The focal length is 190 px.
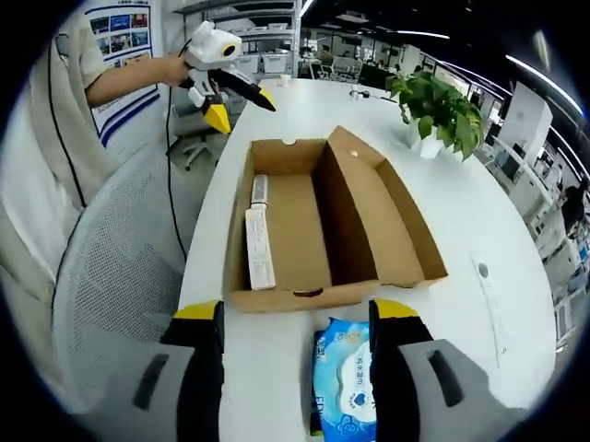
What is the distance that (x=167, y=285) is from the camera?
0.836 ft

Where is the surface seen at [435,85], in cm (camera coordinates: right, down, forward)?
(38.0, -36.1, 32.9)

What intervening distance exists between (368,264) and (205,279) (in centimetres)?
23.1

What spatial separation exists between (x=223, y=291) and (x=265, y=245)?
0.335ft

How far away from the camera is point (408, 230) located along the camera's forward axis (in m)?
0.314

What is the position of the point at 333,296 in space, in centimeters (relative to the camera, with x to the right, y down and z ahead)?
(3.9, 8.4, 19.0)

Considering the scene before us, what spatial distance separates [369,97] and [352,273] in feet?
3.973

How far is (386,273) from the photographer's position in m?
0.194

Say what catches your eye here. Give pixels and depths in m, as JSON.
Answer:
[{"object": "long flat white packet", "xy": [258, 244], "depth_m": 0.233}, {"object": "brown cardboard shoe box", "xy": [313, 221], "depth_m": 0.340}]

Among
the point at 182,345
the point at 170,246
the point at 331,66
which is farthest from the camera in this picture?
the point at 331,66

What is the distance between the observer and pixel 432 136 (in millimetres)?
479

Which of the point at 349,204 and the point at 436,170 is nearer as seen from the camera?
the point at 349,204

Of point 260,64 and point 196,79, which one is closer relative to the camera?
point 196,79

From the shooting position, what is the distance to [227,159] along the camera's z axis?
0.463m

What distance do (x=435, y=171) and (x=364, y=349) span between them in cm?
57.1

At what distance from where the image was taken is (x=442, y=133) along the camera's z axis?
1.320 ft

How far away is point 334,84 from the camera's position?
48.37 inches

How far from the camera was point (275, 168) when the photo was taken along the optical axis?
1.314 ft
